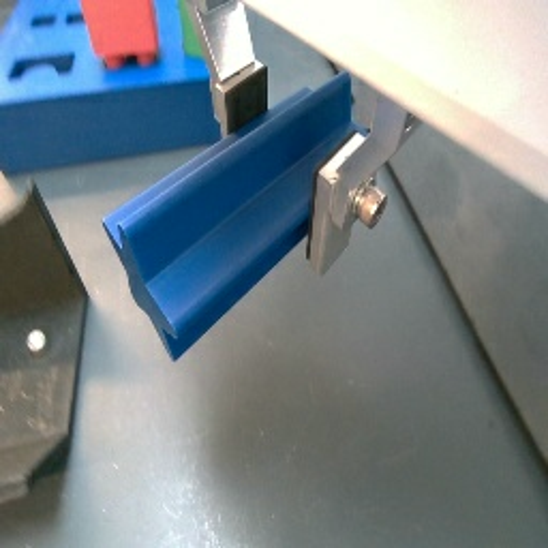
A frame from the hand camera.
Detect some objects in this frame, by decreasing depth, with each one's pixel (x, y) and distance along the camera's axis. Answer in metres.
1. green plastic block: [189, 43]; 0.294 m
2. red plastic block: [118, 31]; 0.267 m
3. black metal bracket: [43, 300]; 0.215 m

